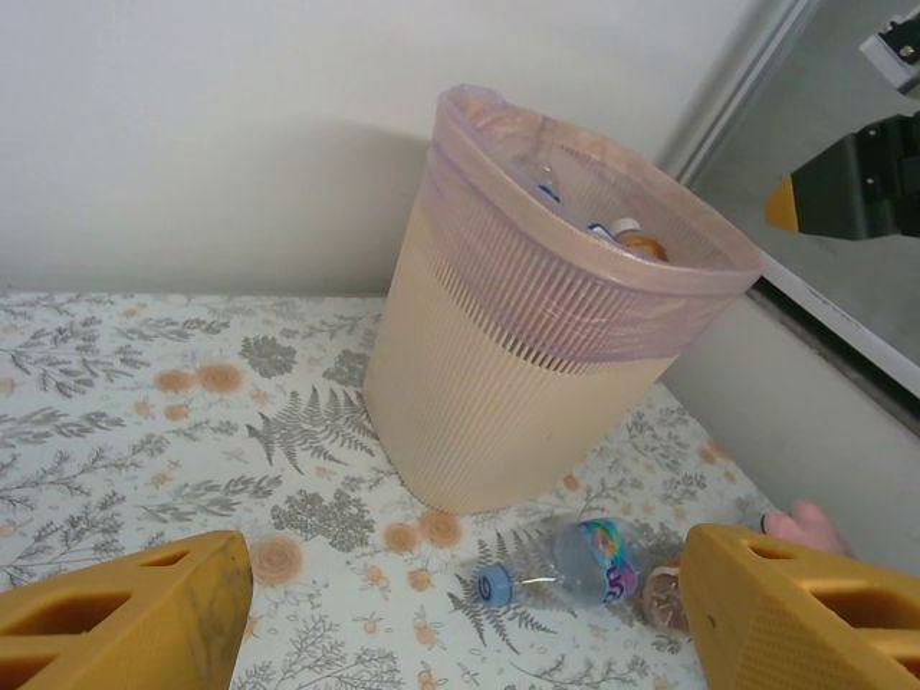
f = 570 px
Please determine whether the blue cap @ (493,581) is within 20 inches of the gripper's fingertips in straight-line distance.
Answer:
Yes
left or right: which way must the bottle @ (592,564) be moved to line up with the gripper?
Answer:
Left
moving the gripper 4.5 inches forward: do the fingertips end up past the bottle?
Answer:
No
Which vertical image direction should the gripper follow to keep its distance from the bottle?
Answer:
Up
